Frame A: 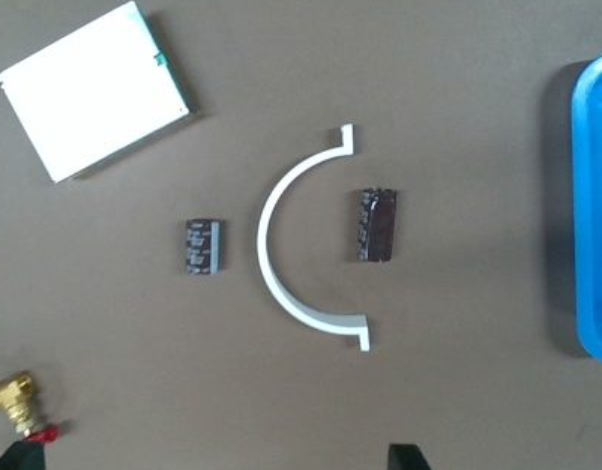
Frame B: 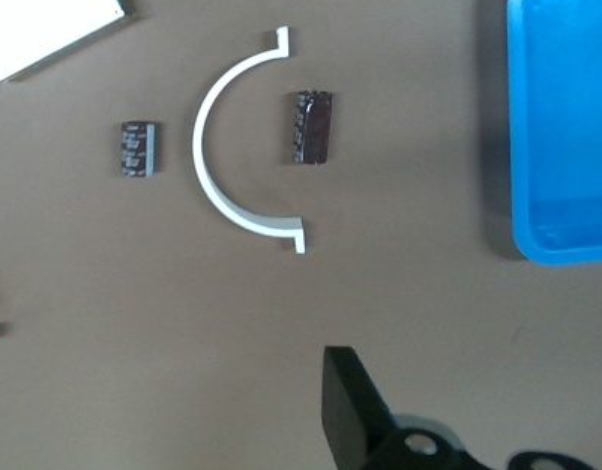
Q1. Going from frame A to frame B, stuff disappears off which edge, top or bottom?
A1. top

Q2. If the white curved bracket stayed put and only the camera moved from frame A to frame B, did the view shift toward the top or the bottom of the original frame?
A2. the bottom

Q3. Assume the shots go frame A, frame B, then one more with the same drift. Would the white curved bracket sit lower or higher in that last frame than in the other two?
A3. higher

